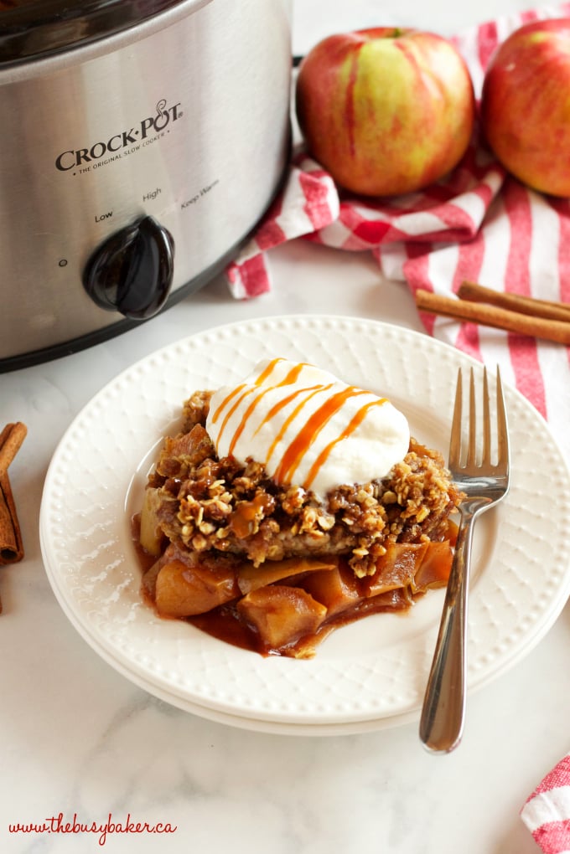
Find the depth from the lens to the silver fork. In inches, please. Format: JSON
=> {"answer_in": 20.2}
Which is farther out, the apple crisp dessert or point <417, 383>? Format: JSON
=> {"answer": "point <417, 383>"}
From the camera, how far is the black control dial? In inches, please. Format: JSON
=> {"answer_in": 23.2}
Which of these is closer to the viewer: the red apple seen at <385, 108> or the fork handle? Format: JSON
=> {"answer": "fork handle"}
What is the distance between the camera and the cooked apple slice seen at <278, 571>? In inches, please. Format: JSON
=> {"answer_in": 20.7}
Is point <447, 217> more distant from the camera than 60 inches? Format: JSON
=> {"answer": false}
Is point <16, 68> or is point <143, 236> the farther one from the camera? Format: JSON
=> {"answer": "point <143, 236>"}
